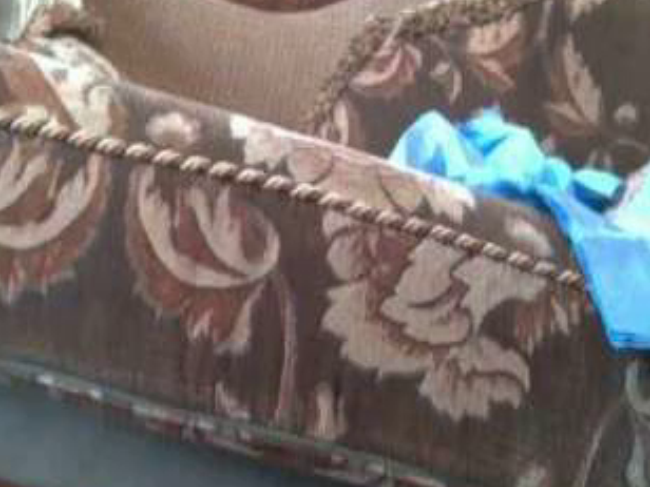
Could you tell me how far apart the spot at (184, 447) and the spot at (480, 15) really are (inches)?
Measured point to point, the spot at (184, 447) and the spot at (480, 15) are 35.8 inches apart.
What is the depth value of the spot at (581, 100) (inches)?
From the lens, the spot at (581, 100) is about 51.2 inches away.
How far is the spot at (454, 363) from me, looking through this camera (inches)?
The spot at (454, 363) lies at roughly 23.6 inches from the camera.
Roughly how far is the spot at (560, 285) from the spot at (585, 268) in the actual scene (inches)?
Going straight from the spot at (560, 285) to the spot at (585, 268) covers 1.1 inches.
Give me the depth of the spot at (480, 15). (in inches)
In this image, the depth of the spot at (480, 15) is roughly 51.9 inches.
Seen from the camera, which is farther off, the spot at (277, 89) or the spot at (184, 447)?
Of the spot at (277, 89) and the spot at (184, 447), the one sitting further away is the spot at (277, 89).
